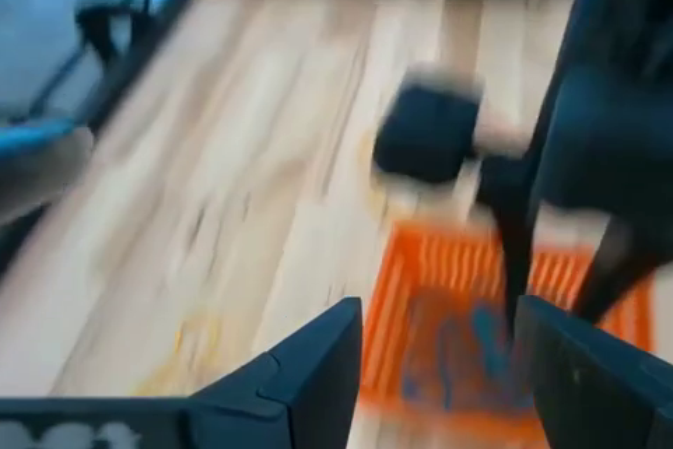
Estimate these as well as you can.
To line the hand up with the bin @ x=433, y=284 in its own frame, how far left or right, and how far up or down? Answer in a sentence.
The gripper should go 1.1 centimetres to the right and 8.5 centimetres down.
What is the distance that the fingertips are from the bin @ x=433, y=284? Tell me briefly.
Distance from the fingertips to the bin @ x=433, y=284: 21.2 centimetres.
